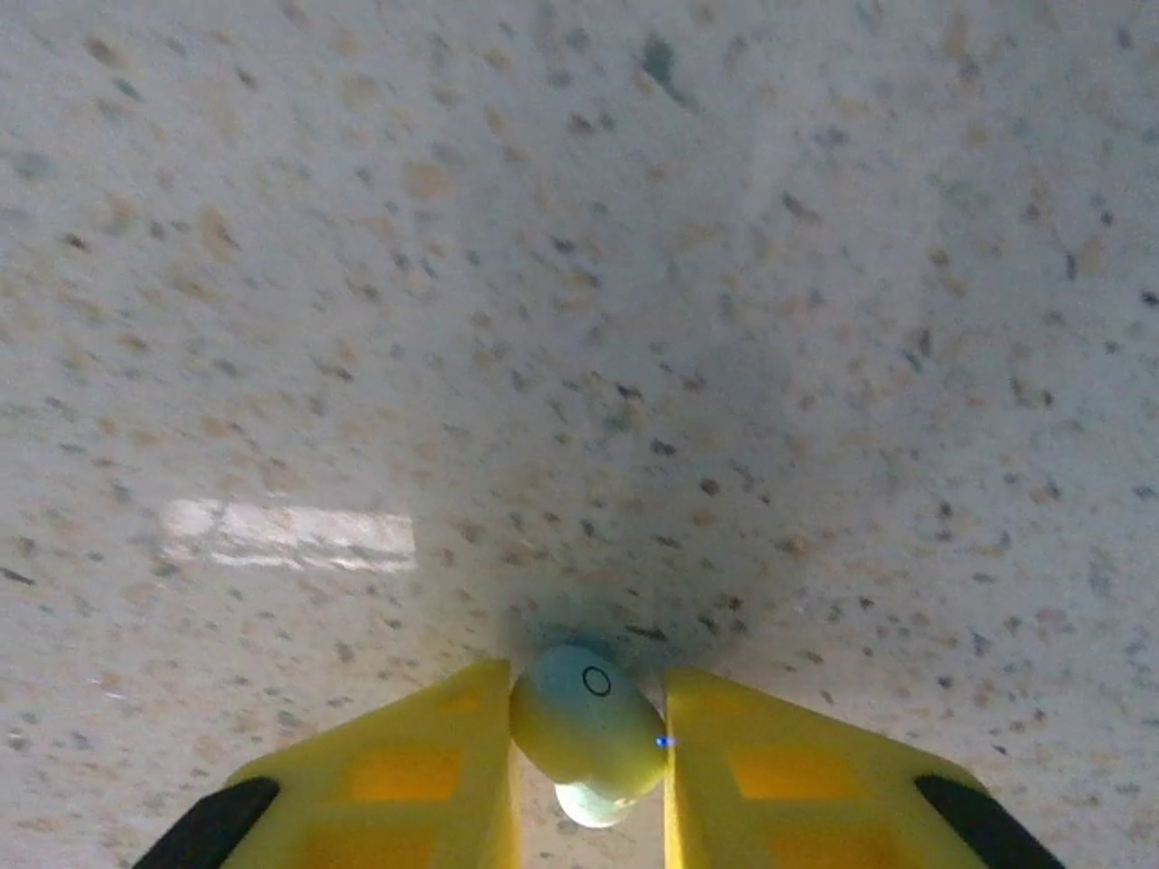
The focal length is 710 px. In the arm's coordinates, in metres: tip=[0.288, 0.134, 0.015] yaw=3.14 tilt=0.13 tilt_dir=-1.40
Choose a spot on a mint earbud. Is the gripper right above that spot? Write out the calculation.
Mint earbud: at (584, 696)
Spot straight below the gripper: (592, 705)
Offset right in the picture ~ -0.001 m
Offset up in the picture ~ 0.004 m
Picture right, in the arm's axes = (cos(yaw), sin(yaw)) = (cos(3.14), sin(3.14)) = (-1.000, 0.002)
Picture up, in the arm's axes = (-sin(yaw), cos(yaw)) = (-0.002, -1.000)
Move = offset right * picture right + offset up * picture up = -0.001 * (-1.000, 0.002) + 0.004 * (-0.002, -1.000) = (0.001, -0.004) m
Goal = tip + move = (0.288, 0.134) + (0.001, -0.004) = (0.289, 0.130) m
Distance to move = sqrt(0.001**2 + (-0.004)**2) = 0.004 m
Lined up (within 0.02 m)? 0.004 < 0.02, so yes
